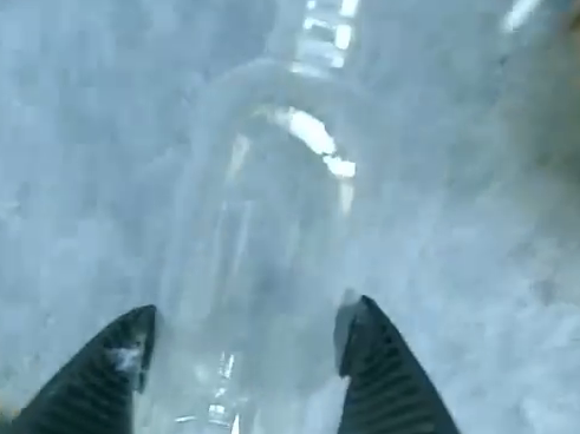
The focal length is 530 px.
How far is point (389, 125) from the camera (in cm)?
11.8
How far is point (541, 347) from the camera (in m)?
0.127
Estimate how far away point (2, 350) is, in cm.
14.0
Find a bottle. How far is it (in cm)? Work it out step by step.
Pixel: (252, 284)
Endpoints: (174, 225), (342, 252)
Apparent size = √((342 − 174)² + (252 − 225)²) = 170 px
Real size ≈ 4.0 cm
Depth = focal length × real size ÷ apparent size = 530 × 4.0 ÷ 170 = 12.5 cm
